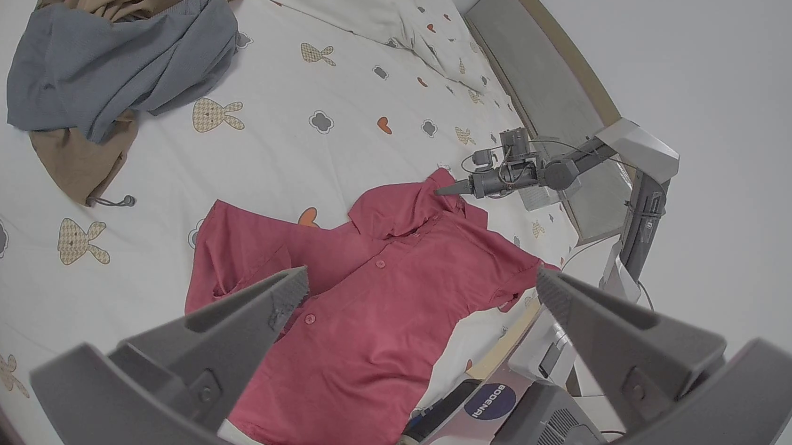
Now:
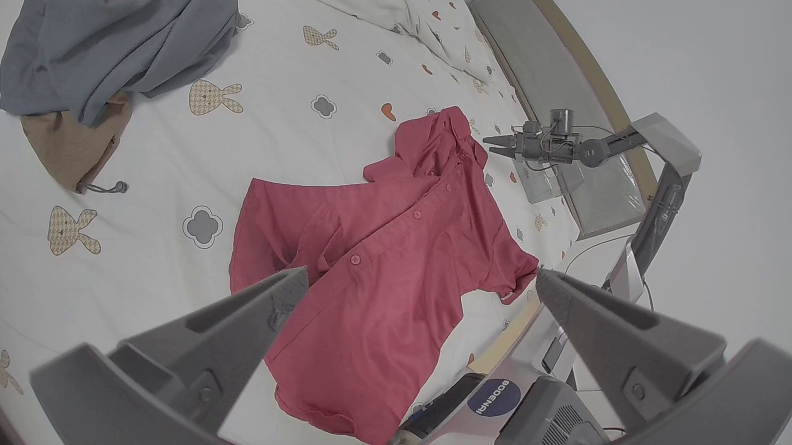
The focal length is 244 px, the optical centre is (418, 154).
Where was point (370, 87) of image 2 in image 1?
[366, 102]
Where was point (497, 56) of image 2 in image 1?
[492, 66]
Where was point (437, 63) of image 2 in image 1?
[433, 75]
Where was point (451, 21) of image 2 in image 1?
[445, 33]
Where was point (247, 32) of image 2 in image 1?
[247, 51]
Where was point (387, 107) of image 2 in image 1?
[383, 120]
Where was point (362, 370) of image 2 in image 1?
[360, 375]
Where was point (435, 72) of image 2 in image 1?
[430, 84]
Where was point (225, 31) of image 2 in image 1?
[226, 51]
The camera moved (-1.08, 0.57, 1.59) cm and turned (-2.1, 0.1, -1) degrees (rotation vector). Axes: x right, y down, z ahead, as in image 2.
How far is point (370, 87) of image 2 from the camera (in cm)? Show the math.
In image 1: (366, 102)
Lens distortion: small
Without the rotation = (366, 102) rotated by (2.1, -0.1, 1) degrees = (366, 92)
Parallax in y = 92 − 87 = 5 px, too small to triangulate
Depth ≈ 50.5 cm
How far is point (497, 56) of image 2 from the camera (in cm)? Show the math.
In image 1: (492, 66)
Lens distortion: small
Without the rotation = (492, 66) rotated by (2.1, -0.1, 1) degrees = (494, 57)
Parallax in x = 494 − 497 = -3 px, too small to triangulate
Depth ≈ 127.8 cm
